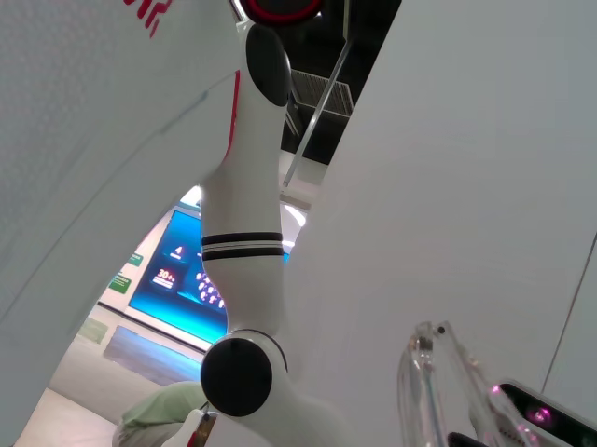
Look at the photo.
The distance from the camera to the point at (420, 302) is 77.5 centimeters.
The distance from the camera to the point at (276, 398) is 43.3 centimeters.
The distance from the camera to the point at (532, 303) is 74.5 centimeters.
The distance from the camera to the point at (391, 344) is 76.4 centimeters.
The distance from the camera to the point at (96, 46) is 22.9 centimeters.
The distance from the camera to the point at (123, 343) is 429.0 centimeters.
